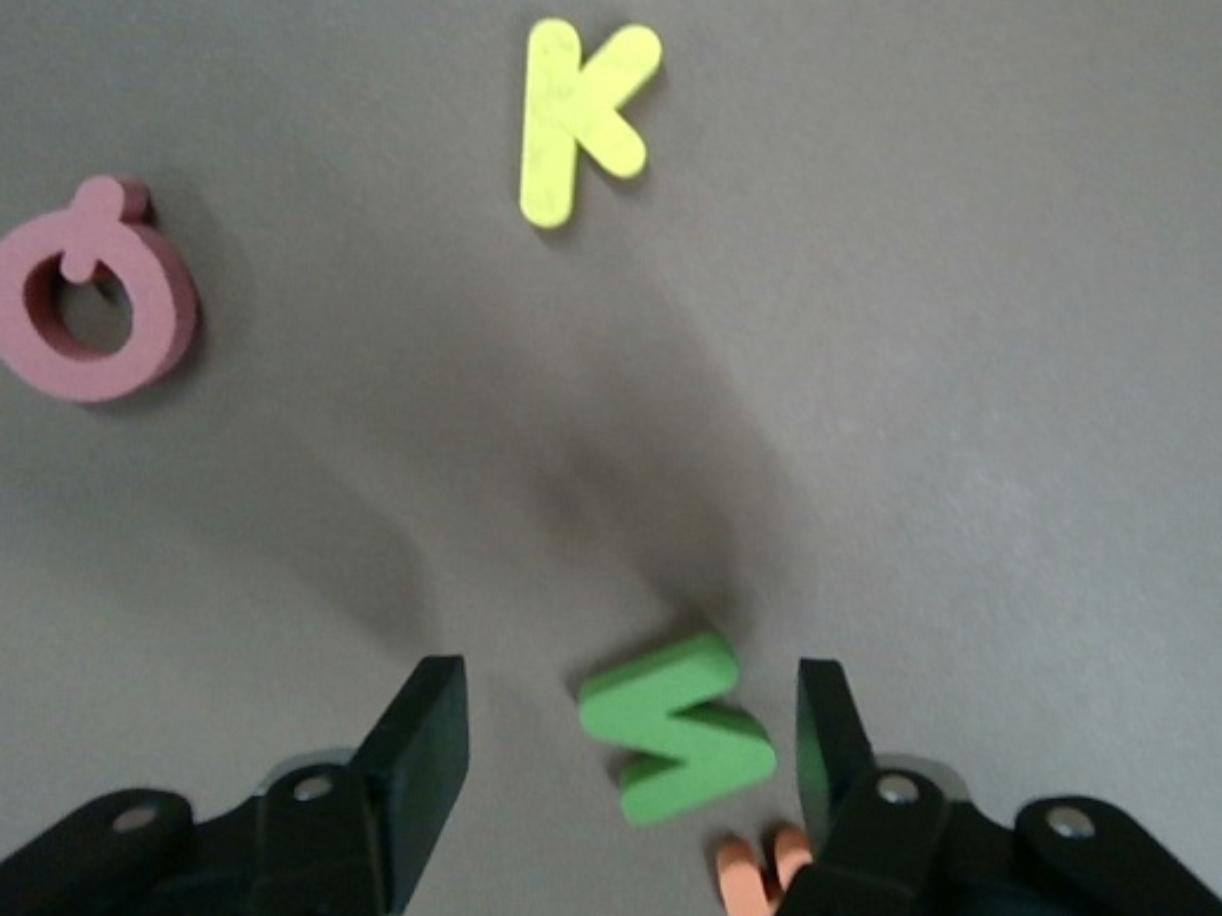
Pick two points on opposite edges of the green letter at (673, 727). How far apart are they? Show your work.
Physical span ≈ 3.2 cm
Edge pixels: (642, 653), (705, 803)
Span in pixels = sqrt((705 - 642)^2 + (803 - 653)^2) = 163 px
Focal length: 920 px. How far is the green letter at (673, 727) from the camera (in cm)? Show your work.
Distance = focal length * physical span / span in pixels = 920 * 3.2 / 163 = 18.1 cm
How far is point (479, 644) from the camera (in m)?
0.176
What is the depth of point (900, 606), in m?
0.178
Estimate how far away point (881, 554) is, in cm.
17.6
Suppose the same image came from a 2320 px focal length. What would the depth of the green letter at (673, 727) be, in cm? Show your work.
Distance = focal length * physical span / span in pixels = 2320 * 3.2 / 163 = 45.5 cm
